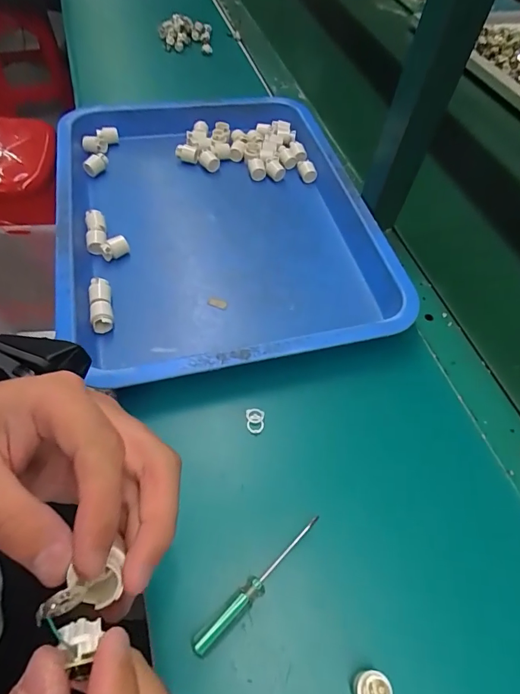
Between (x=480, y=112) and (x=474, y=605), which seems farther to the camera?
(x=480, y=112)

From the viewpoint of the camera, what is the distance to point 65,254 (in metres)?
0.428

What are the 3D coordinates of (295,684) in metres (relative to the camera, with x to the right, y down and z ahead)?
(0.023, 0.219, 0.291)

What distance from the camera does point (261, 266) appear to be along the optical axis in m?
0.480

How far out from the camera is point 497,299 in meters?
0.517

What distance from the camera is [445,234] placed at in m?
0.527

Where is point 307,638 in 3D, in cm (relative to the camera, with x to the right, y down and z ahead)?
(3.3, 20.0, 30.7)

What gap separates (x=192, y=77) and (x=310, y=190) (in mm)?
491

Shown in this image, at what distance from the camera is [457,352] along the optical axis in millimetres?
443

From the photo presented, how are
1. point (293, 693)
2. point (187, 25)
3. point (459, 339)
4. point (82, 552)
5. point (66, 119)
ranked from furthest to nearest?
1. point (187, 25)
2. point (66, 119)
3. point (459, 339)
4. point (293, 693)
5. point (82, 552)

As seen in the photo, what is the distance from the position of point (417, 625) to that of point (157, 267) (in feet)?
1.313

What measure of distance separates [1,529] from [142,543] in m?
0.052

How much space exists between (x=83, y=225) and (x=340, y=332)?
0.311 metres

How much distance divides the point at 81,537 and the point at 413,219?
1.658 feet

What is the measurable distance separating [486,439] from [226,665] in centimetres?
27.6

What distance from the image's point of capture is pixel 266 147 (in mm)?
583

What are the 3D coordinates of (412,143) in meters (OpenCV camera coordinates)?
(0.154, -0.206, 0.422)

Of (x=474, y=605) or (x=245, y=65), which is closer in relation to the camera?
(x=474, y=605)

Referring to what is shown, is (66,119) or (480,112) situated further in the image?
(480,112)

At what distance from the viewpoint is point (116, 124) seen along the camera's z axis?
57.5 centimetres

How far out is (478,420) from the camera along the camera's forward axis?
0.396m

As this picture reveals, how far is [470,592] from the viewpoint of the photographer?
1.085ft

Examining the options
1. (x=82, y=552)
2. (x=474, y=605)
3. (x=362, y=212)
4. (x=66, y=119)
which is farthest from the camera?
(x=66, y=119)
